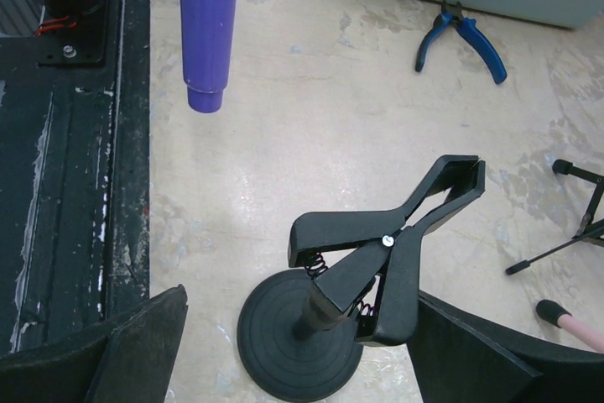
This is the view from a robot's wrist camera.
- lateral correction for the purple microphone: Left.
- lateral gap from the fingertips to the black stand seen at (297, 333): Right 0.003 m.
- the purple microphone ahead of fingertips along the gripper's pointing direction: 0.149 m.
